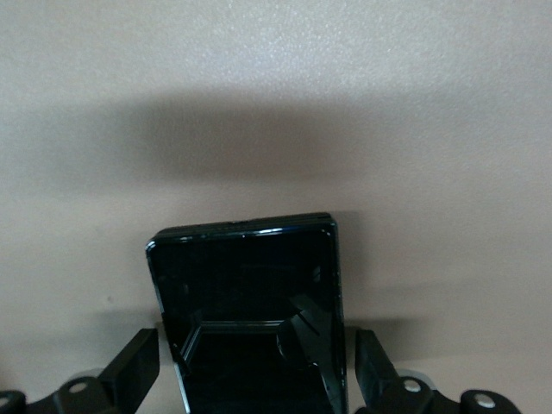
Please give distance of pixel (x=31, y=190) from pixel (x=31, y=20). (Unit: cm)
around 5.6 cm
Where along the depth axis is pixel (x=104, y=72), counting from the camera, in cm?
around 10.7 cm
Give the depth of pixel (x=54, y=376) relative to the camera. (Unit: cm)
around 14.9 cm
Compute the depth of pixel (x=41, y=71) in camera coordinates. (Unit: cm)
around 10.7 cm
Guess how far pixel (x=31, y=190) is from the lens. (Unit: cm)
around 12.0 cm
